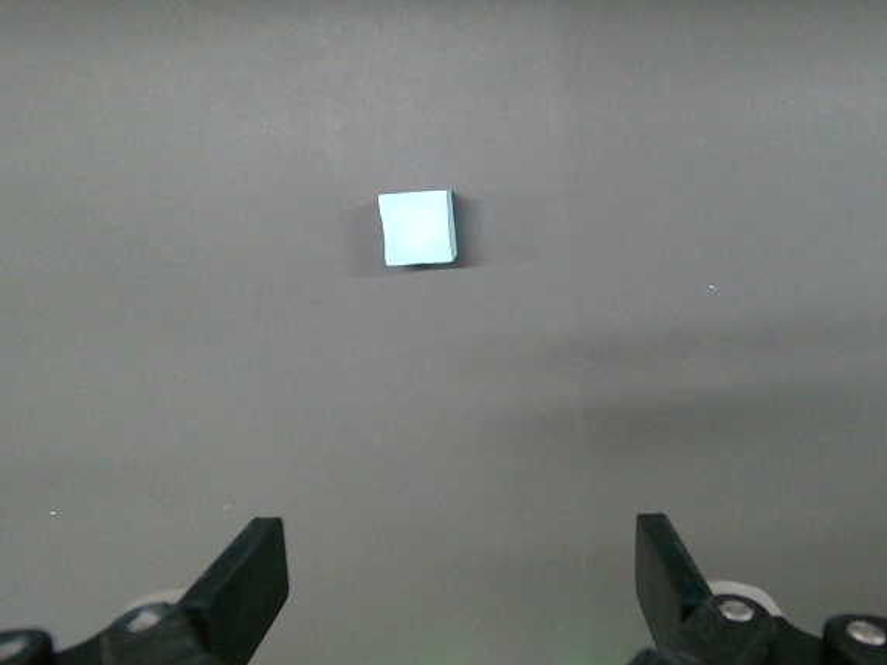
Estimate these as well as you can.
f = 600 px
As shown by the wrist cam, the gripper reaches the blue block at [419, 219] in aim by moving up.
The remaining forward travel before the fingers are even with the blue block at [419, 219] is thirty-seven centimetres.
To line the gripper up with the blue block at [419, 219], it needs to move six centimetres to the left.
